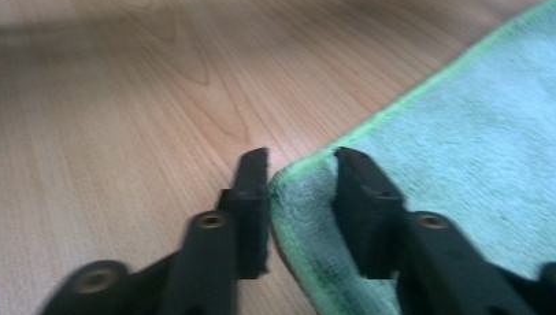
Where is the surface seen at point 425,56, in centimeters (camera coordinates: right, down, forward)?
(7.7, -5.3, 15.5)

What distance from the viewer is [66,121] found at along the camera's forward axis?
0.434 ft

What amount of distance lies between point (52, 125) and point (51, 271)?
0.217 feet

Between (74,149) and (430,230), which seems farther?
(74,149)

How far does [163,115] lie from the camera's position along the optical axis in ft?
0.439

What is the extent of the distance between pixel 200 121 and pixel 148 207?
43 millimetres

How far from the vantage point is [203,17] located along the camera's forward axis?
6.76 inches

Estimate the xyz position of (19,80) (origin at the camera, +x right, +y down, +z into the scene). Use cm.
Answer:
(-12.7, -3.8, 14.5)

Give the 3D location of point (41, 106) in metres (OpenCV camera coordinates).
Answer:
(-0.109, -0.024, 0.137)

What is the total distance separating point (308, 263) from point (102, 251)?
0.235 ft

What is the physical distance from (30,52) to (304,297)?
0.597ft

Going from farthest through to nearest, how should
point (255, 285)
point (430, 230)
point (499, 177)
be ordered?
point (499, 177) → point (255, 285) → point (430, 230)

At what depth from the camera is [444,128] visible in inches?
5.14

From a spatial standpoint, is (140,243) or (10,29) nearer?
(140,243)

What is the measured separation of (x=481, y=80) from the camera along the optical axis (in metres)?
0.146

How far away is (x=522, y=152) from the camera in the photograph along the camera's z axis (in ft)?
0.407

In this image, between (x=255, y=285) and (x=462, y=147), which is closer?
(x=255, y=285)

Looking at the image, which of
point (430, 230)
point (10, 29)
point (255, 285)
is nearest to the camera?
point (430, 230)

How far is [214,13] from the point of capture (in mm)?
174

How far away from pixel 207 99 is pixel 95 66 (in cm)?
6.4

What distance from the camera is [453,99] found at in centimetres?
13.9

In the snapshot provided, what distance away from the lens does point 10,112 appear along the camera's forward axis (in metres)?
0.135

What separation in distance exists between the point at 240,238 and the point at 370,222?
31mm
